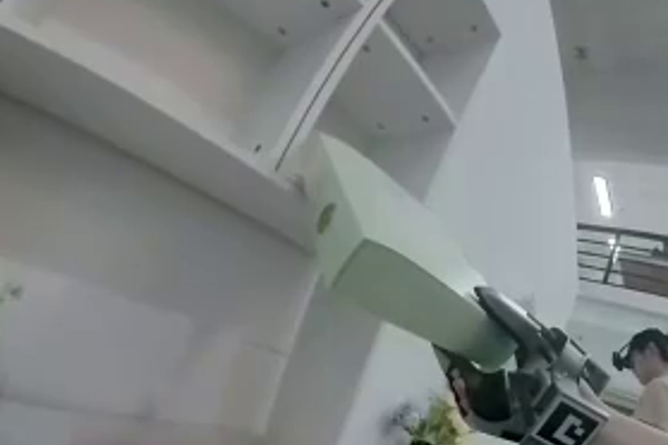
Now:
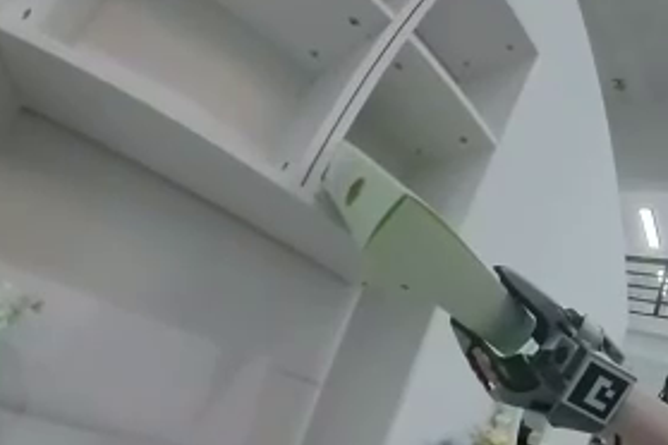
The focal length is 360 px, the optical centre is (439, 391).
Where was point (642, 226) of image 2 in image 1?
[595, 194]
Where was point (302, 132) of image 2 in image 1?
[273, 116]
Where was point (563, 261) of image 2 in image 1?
[516, 232]
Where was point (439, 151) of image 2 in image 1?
[401, 129]
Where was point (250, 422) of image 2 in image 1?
[221, 393]
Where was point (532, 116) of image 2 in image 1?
[491, 90]
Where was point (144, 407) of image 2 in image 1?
[120, 384]
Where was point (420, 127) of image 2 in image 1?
[383, 106]
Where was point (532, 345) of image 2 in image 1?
moved
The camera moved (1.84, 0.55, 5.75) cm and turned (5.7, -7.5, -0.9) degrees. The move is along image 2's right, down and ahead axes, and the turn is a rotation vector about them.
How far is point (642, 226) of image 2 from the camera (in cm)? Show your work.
Same point in image 1: (595, 194)
Lens distortion: too large to triangulate
Depth ≈ 400.9 cm
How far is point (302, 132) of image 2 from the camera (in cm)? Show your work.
Same point in image 1: (273, 116)
Lens distortion: too large to triangulate
Depth ≈ 41.7 cm
